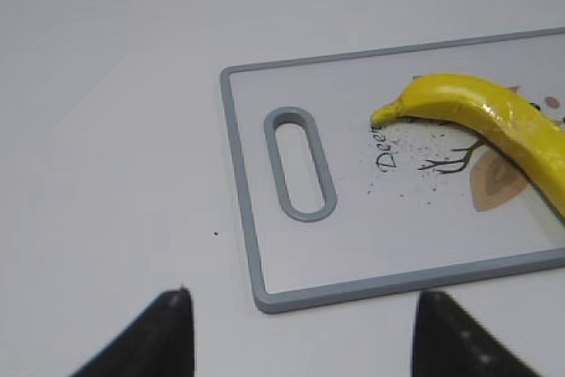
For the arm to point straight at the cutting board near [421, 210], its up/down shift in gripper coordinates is 9 cm down.
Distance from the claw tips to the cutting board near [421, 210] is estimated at 30 cm.
